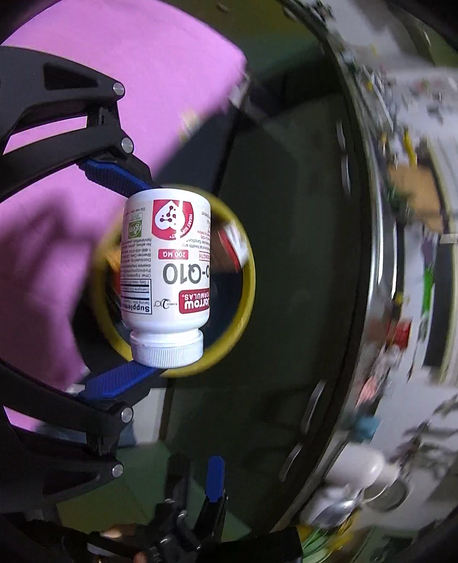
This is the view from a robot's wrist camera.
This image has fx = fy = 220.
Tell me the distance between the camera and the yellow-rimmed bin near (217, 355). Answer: 29.5 centimeters
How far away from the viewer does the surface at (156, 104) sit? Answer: 16.3 centimeters
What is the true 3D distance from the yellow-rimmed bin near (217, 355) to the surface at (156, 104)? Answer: 32.7 centimeters
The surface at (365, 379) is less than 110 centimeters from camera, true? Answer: Yes
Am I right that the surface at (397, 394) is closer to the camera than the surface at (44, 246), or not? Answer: No
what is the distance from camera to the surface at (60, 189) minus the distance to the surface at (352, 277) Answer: -32.5 centimeters
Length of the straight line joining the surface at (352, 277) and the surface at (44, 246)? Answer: 54.3 centimeters
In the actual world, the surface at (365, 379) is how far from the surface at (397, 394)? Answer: 43.1 centimeters
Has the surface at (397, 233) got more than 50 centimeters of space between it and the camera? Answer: Yes
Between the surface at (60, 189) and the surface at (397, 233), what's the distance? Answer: 116.3 centimeters
